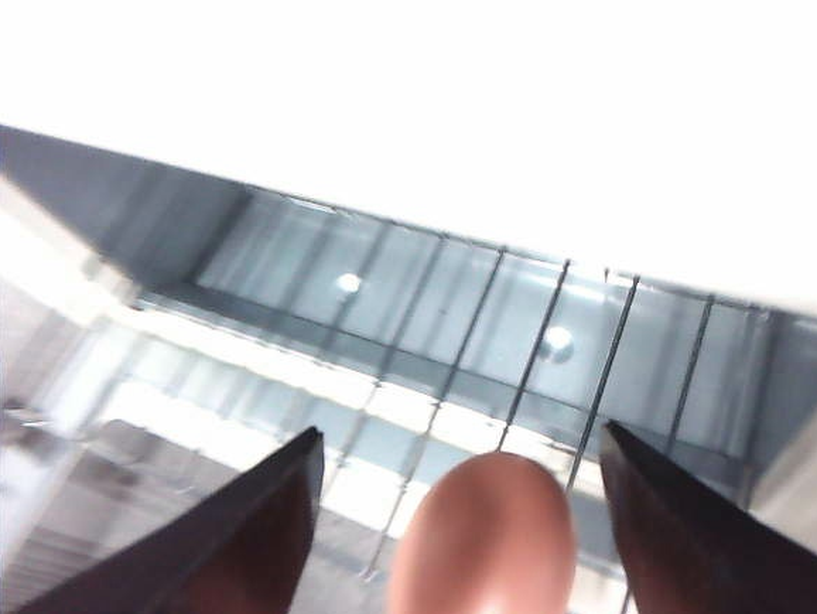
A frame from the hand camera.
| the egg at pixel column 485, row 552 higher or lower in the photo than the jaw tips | lower |
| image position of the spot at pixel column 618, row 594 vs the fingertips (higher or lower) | lower |
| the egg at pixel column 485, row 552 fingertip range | 27 millimeters |
